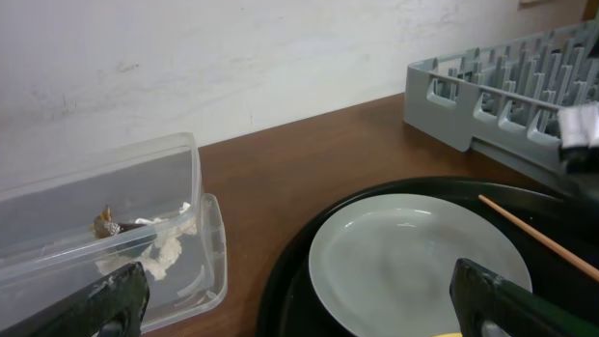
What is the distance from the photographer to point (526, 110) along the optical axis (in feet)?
1.243

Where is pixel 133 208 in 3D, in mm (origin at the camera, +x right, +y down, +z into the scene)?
(-226, 54, 426)

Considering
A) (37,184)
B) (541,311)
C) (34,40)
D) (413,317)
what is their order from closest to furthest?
(541,311) → (413,317) → (37,184) → (34,40)

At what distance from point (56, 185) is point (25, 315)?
18.4 cm

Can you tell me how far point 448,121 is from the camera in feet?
1.590

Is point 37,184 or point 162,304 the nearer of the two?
point 162,304

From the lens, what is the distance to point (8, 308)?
9.43 inches

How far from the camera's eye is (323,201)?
0.420 metres

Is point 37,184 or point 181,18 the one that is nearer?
point 37,184

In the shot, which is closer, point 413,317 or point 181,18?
point 413,317

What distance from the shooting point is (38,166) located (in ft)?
1.746

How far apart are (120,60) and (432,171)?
520 mm

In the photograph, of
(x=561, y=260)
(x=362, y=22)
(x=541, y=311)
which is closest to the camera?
(x=541, y=311)

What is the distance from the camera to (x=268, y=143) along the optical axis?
1.953 ft

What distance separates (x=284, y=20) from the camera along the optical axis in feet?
1.877

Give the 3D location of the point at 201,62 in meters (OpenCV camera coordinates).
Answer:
(-0.174, -0.188, 0.553)

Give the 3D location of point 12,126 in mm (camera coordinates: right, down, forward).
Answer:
(-457, -66, 495)

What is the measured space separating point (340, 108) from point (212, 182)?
33.8 cm

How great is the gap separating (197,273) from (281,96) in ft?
1.375

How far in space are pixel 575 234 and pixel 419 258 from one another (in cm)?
15.9

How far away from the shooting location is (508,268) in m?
0.276

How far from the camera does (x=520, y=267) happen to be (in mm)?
271

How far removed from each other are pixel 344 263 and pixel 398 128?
13.32 inches
